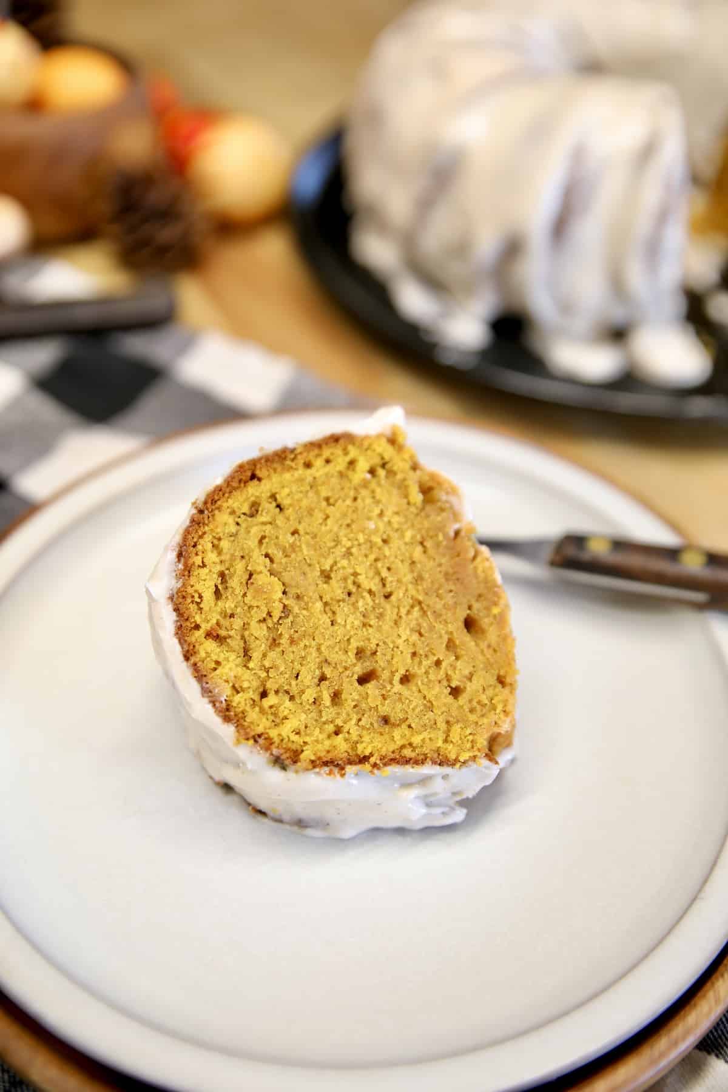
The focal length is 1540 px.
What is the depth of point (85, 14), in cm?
81.1
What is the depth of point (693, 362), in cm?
53.2
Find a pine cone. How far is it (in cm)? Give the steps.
Location: (154, 219)
Endpoints: (118, 166), (187, 267)
Size in the image = sqrt((187 - 118)^2 + (267 - 166)^2) = 122 px
Actual size: about 4.7 cm
Depth = focal length * actual size / size in the image = 1540 * 4.7 / 122 = 59.3 cm
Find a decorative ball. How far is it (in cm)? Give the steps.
Location: (240, 169)
Endpoints: (232, 114), (249, 223)
Size in the image = sqrt((249 - 232)^2 + (223 - 114)^2) = 110 px
Actual size: about 4.4 cm
Depth = focal length * actual size / size in the image = 1540 * 4.4 / 110 = 61.6 cm
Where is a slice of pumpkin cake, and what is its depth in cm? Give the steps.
Location: (337, 636)
Endpoints: (275, 452), (403, 825)
Size in the image = sqrt((403 - 275)^2 + (825 - 452)^2) = 394 px
Actual size: about 9.6 cm
Depth = focal length * actual size / size in the image = 1540 * 9.6 / 394 = 37.5 cm
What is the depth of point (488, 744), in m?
0.368
